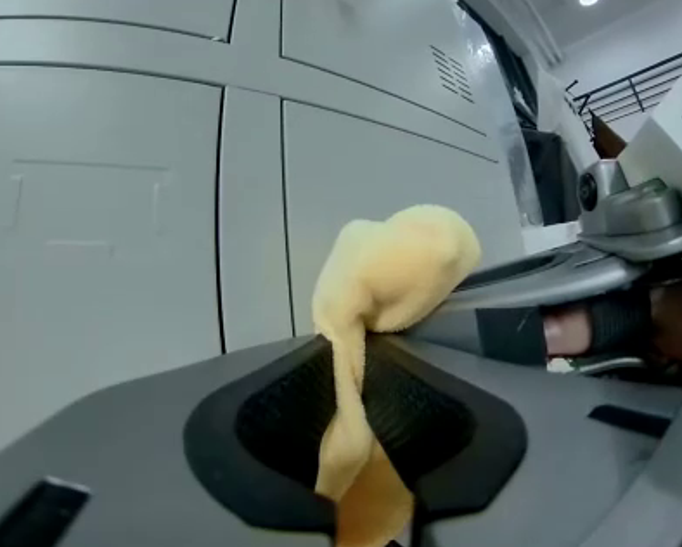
Measured point to point, the surface at (286, 281) and the surface at (186, 71) are 111mm apart.
Measured point to point, the surface at (182, 213) and the surface at (298, 302) are 63mm apart.
Measured point to point, the surface at (134, 373) and the surface at (279, 92) are 145mm apart.
In this image, the depth of the surface at (298, 302) is roughly 123mm.
The range from the camera to the surface at (279, 92) is 115mm.
Of the surface at (286, 281) and the surface at (134, 373), the shallower in depth is the surface at (134, 373).
The nearer to the camera, of the surface at (433, 42) and the surface at (182, 213), is the surface at (182, 213).
Judging by eye, the surface at (186, 71) is 88mm from the camera.
